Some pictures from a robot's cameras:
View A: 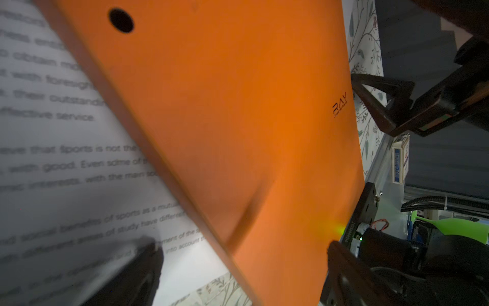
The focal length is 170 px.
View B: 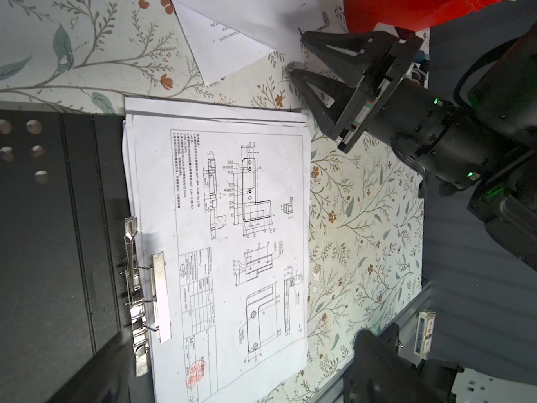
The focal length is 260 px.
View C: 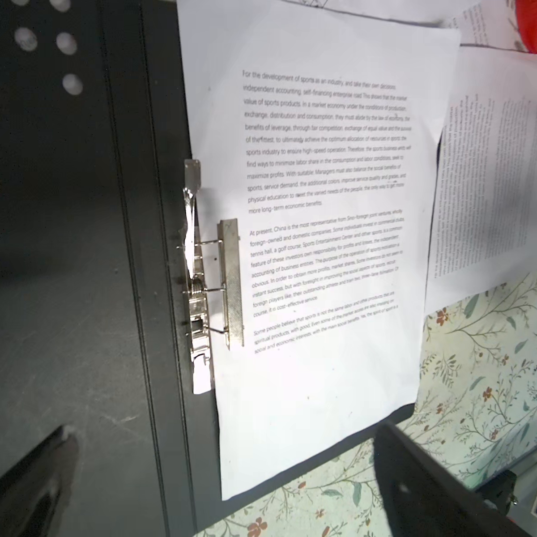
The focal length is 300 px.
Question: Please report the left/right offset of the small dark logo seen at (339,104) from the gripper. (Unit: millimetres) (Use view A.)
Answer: right by 114 mm

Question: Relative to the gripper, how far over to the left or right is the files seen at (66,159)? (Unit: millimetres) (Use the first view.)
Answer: left by 73 mm

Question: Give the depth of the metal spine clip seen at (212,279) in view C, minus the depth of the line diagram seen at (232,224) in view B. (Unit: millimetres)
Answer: -92 mm

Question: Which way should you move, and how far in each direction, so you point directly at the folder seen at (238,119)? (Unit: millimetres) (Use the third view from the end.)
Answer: left by 3 mm, then up by 58 mm

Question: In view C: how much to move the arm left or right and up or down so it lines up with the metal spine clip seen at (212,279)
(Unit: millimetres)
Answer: left by 5 mm, then up by 2 mm

